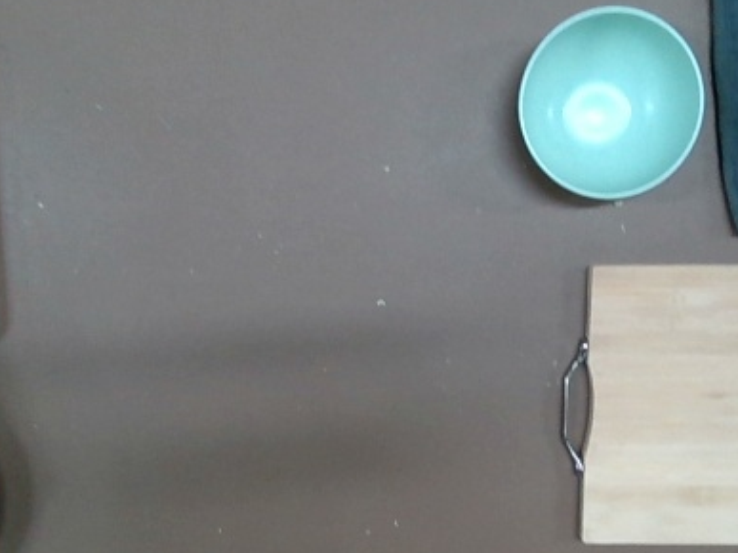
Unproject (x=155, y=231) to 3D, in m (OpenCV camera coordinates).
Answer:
(-0.174, -0.035, 0.624)

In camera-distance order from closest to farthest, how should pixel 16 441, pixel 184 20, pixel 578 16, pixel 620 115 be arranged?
pixel 578 16 → pixel 620 115 → pixel 184 20 → pixel 16 441

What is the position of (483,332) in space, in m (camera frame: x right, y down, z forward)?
(0.095, 0.047, 0.604)

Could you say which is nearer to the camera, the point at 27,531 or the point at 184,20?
the point at 184,20

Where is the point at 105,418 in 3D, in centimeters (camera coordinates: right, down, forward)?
(-22.6, 12.3, 64.3)

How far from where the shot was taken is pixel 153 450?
641 mm

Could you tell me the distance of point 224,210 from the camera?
61.7 cm

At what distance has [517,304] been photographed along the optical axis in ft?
1.968

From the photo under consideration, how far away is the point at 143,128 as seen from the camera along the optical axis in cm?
61.8

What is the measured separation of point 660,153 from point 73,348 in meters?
0.502

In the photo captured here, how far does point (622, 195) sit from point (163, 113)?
365 mm

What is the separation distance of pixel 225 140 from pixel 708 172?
15.22 inches

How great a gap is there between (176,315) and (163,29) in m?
0.227

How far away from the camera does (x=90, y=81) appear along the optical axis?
0.620 m

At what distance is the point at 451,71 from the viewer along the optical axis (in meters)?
0.591

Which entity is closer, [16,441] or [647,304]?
[647,304]

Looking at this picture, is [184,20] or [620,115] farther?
[184,20]

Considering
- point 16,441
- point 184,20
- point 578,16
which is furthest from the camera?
point 16,441

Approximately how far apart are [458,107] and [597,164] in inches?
4.64

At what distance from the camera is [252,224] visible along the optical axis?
2.020 ft

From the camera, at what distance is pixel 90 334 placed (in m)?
0.638

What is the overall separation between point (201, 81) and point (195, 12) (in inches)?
2.04

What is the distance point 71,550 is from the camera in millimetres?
658
